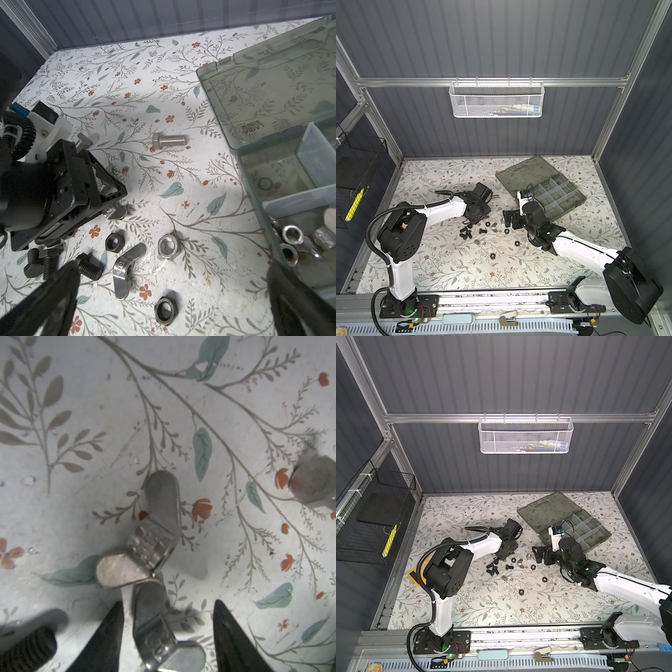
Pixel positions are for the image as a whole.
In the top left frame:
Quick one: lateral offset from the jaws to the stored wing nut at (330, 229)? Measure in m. Right by 0.145 m
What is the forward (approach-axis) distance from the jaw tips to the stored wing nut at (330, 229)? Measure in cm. 6.4 cm
